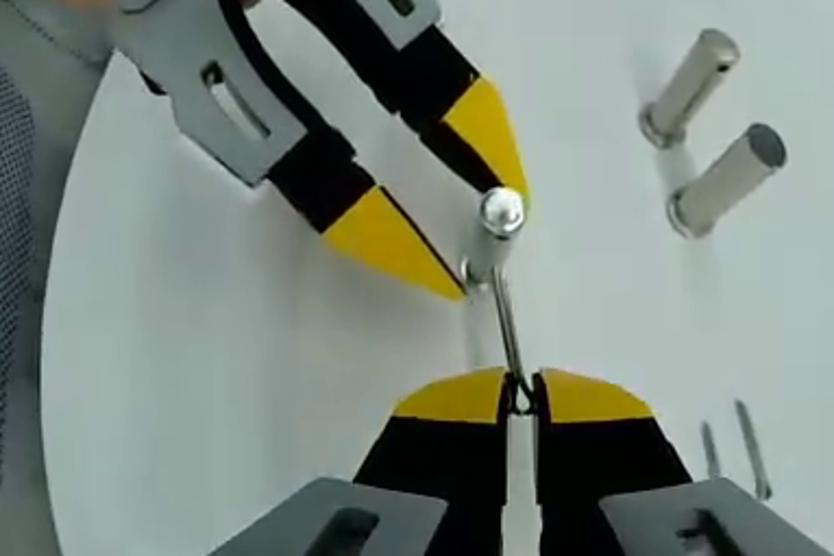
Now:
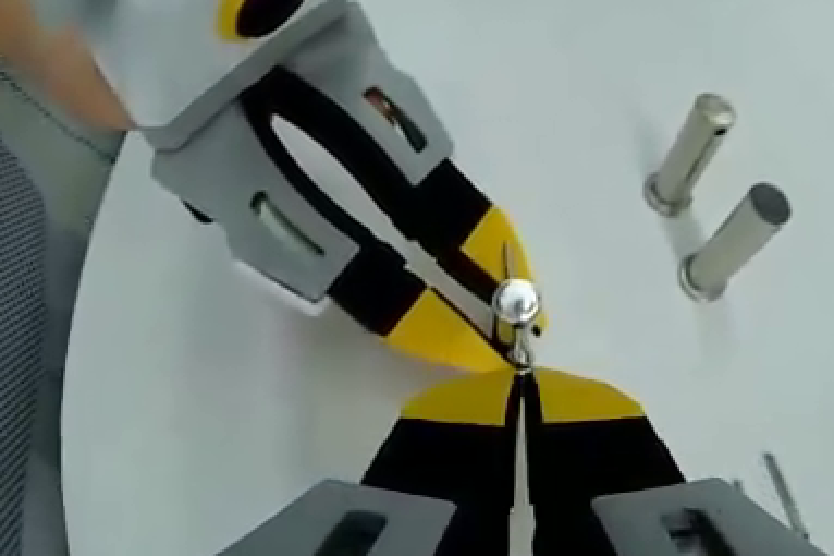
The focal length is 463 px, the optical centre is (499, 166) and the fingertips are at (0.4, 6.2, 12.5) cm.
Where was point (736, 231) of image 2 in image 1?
[729, 170]
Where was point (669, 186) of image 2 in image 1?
[665, 117]
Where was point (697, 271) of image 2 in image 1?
[686, 206]
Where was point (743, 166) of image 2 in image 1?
[740, 108]
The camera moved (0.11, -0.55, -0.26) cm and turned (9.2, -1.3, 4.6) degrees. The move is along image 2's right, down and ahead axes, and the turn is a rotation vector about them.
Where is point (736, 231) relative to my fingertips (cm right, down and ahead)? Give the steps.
In image 1: (729, 170)
Lens distortion: too large to triangulate
Depth ≈ 16.0 cm
Right of the camera ≈ 9.1 cm
Down from the camera ≈ 2.5 cm
From the fingertips = (right, down, depth) − fingertips = (9.1, 2.5, 16.0) − (0.4, 6.2, 12.5) = (8.7, -3.7, 3.5) cm
Is that point where the fingertips would close? no
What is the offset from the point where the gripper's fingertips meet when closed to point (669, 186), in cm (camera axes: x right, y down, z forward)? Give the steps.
In image 1: (665, 117)
Lens distortion: small
Corrected for the turn = (665, 117) rotated by (-9.2, 1.3, -4.6) degrees = (674, 178)
Disparity in y = 178 − 186 = -8 px, too small to triangulate
Depth ≈ 21.2 cm
Right of the camera ≈ 8.2 cm
Down from the camera ≈ 1.0 cm
From the fingertips = (right, down, depth) − fingertips = (8.2, 1.0, 21.2) − (0.4, 6.2, 12.5) = (7.8, -5.2, 8.7) cm
Is that point where the fingertips would close? no
